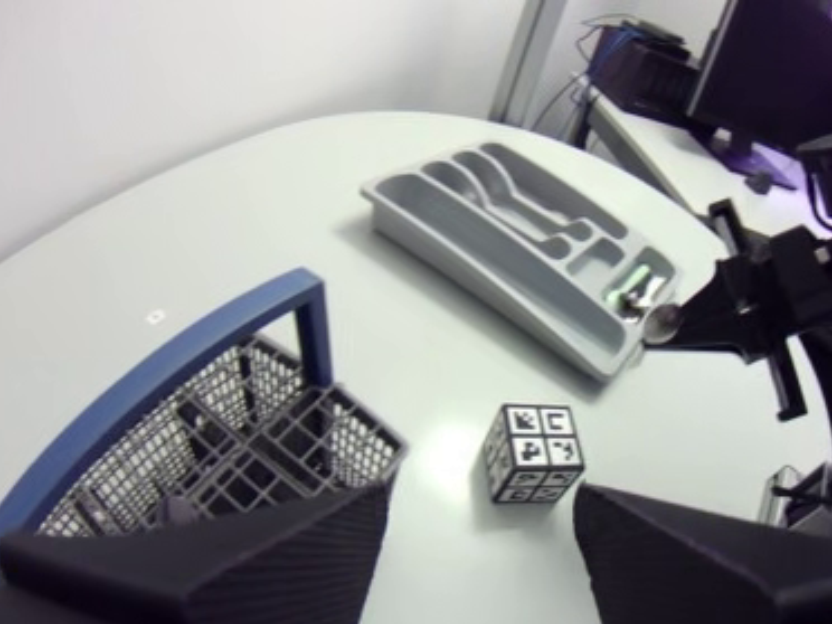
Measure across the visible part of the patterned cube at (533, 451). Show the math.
True size ≈ 8.0 cm
Edge pixels: (533, 405), (533, 502)
Size in pixels = 502 − 405 = 97 px
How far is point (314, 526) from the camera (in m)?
0.070
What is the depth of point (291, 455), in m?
0.262
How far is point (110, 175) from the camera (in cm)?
53.3
